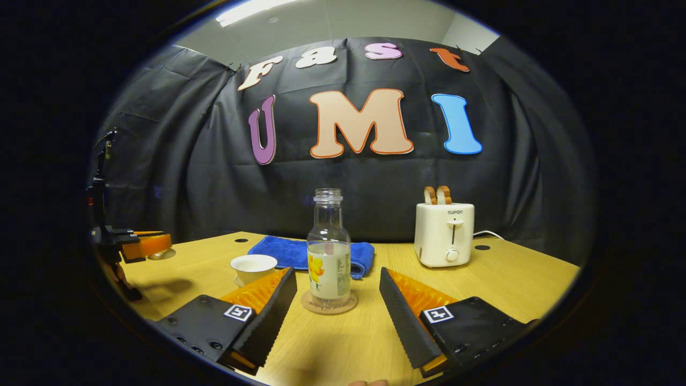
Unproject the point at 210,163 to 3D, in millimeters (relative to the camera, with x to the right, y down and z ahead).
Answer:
(-675, -194, 657)

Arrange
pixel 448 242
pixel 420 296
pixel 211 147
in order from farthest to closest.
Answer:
pixel 211 147 > pixel 448 242 > pixel 420 296

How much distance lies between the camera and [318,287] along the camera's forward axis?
0.218 m

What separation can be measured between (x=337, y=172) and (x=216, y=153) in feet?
2.177

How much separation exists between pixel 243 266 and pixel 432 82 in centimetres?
95.8

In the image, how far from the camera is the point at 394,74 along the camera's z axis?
0.553m

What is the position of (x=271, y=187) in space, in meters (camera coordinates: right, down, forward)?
(-0.304, -0.046, 0.677)

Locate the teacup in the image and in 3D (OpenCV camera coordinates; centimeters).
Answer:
[253, 267], at (-16.0, 14.1, 25.1)

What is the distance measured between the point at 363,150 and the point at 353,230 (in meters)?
0.339

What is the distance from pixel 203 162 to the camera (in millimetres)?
633

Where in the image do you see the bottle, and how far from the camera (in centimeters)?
(329,252), 21.2 centimeters

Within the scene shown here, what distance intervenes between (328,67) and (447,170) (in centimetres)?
77.0

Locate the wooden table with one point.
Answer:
(509, 279)

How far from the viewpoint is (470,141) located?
0.488m

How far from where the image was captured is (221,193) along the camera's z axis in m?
0.657

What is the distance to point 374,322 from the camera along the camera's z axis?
0.596 ft

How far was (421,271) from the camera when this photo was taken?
0.347 m

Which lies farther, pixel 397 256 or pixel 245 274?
pixel 397 256

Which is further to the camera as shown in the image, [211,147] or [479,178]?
[211,147]

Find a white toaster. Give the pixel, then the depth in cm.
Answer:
(445, 234), 32.4 cm

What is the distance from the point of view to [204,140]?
0.640 meters
